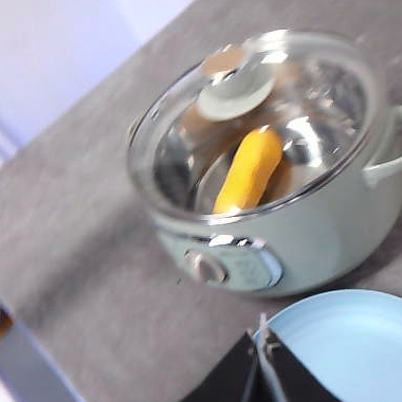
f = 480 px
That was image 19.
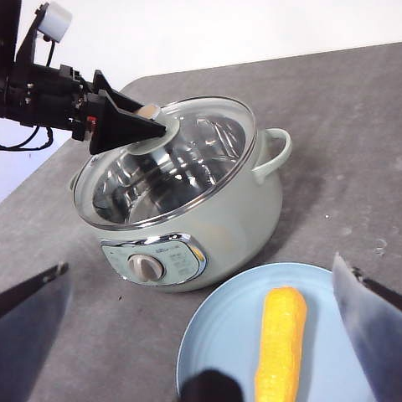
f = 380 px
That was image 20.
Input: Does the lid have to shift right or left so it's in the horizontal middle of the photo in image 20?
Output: right
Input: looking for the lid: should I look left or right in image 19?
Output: right
